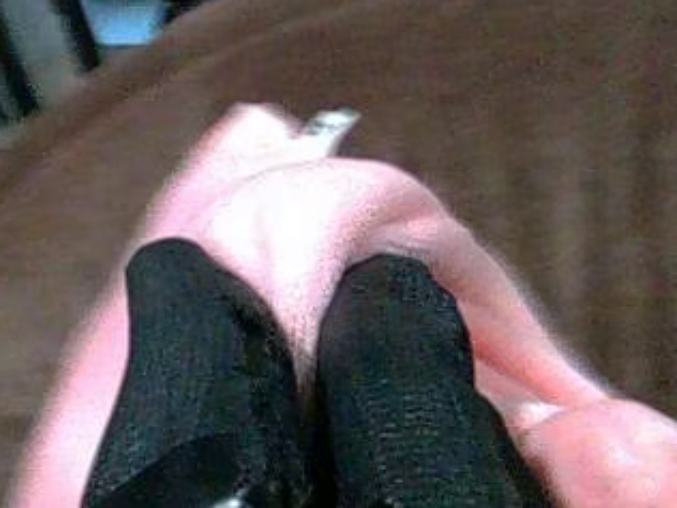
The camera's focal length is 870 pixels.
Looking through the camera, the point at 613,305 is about 51.1 cm away.
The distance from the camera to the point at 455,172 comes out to 52.1 cm.
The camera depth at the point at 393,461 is 6.4 cm.
